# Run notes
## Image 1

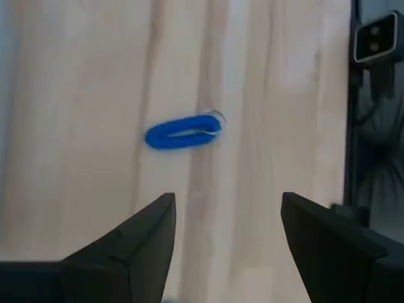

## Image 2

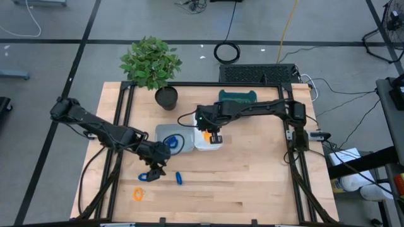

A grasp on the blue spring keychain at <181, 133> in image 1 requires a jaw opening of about 23 mm.
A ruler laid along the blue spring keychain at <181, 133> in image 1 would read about 65 mm.
